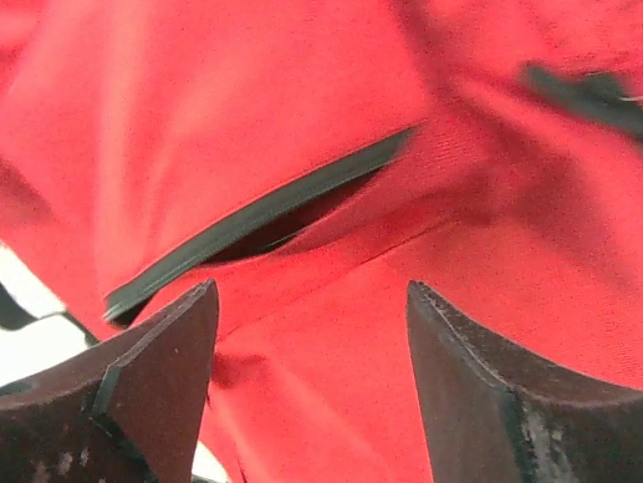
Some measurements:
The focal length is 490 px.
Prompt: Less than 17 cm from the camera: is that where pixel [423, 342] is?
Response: Yes.

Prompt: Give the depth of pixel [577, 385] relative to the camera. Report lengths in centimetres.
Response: 6.9 cm.

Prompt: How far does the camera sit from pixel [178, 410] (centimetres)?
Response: 11.2 cm.

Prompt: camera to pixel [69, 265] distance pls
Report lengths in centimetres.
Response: 31.2 cm.

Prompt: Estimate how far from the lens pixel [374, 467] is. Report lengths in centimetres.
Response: 27.0 cm.

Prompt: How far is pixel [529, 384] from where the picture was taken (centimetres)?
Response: 7.1 cm.

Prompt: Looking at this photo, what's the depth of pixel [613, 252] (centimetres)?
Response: 18.5 cm.

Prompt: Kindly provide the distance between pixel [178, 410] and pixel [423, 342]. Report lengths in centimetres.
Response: 6.0 cm.

